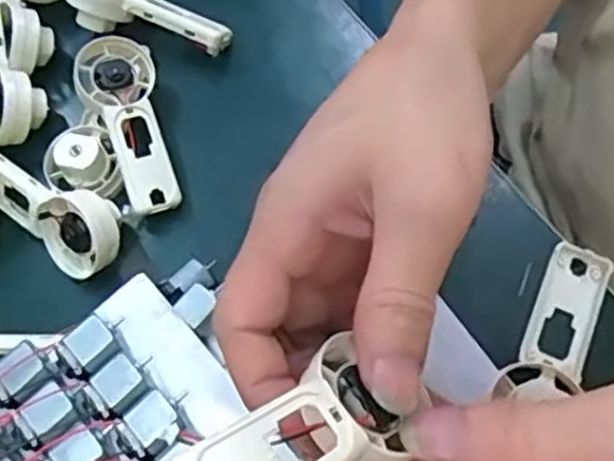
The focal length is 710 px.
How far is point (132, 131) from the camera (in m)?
0.340
